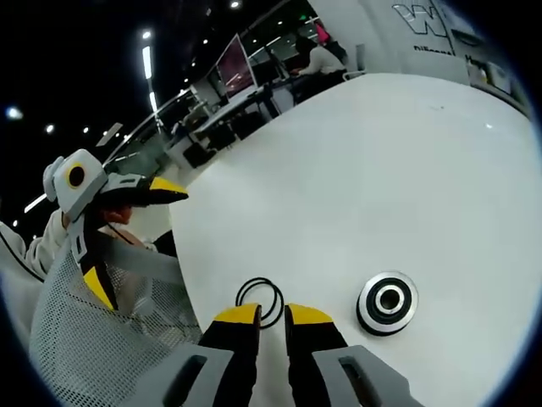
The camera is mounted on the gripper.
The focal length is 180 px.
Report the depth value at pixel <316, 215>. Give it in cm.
18.7
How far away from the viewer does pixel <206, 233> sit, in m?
0.259
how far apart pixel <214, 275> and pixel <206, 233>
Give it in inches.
3.4
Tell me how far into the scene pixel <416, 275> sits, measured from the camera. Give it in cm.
9.9
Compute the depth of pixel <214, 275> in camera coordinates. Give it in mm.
193
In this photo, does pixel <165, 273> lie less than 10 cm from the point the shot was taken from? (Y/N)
N
